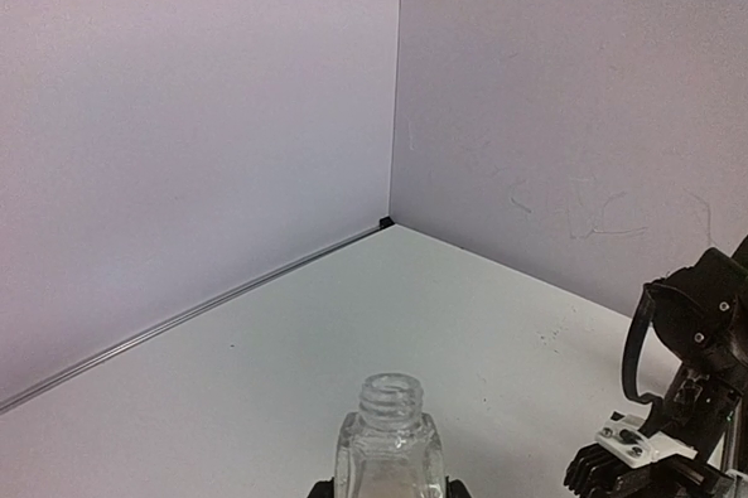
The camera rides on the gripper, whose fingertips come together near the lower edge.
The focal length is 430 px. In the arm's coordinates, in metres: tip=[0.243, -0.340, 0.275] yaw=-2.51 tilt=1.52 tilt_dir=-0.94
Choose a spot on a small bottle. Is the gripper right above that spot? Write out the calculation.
Small bottle: pixel (391, 475)
Spot straight below the gripper: (394, 495)
Error right in the picture ≈ -0.002 m
Error up in the picture ≈ -0.007 m, ignoring height (the point only appears above the landing spot because of the viewpoint)
Picture right, in the arm's axes = (cos(yaw), sin(yaw)) = (cos(-2.51), sin(-2.51)) = (-0.807, -0.590)
Picture up, in the arm's axes = (-sin(yaw), cos(yaw)) = (0.590, -0.807)
Move = error right × picture right + error up × picture up = -0.002 × (-0.807, -0.590) + (-0.007) × (0.590, -0.807) = (-0.003, 0.007) m
New position = tip + move = (0.243, -0.340) + (-0.003, 0.007) = (0.240, -0.333) m
Distance to move = √((-0.003)² + 0.007²) = 0.008 m
Lined up (within 0.02 m)? 0.008 < 0.02, so yes
